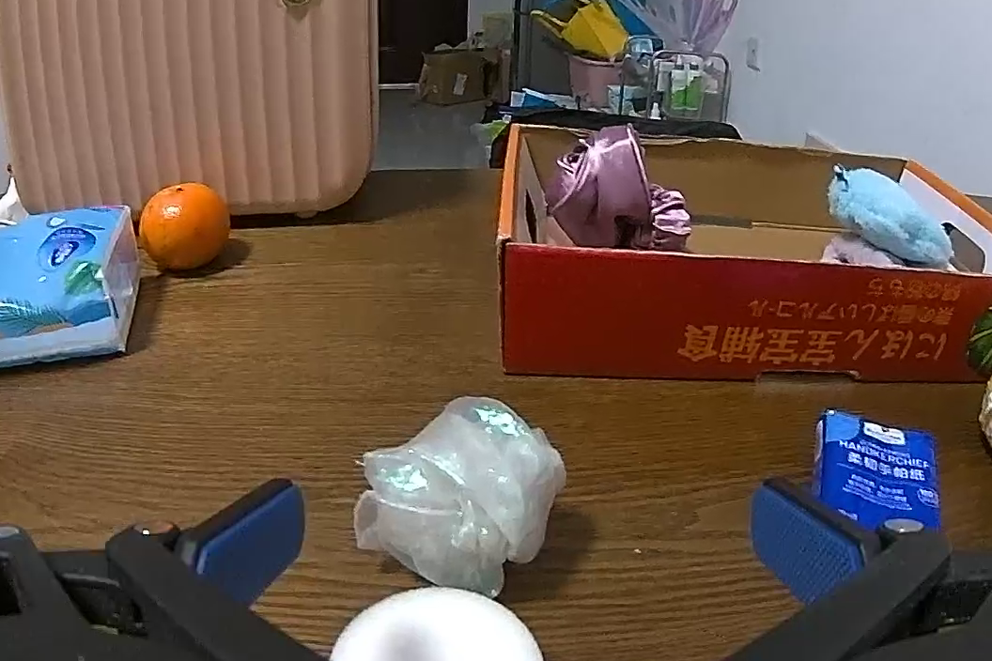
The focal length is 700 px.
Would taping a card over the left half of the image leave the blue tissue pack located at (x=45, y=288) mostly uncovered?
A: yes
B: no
B
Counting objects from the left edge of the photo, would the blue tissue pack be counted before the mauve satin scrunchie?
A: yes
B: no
A
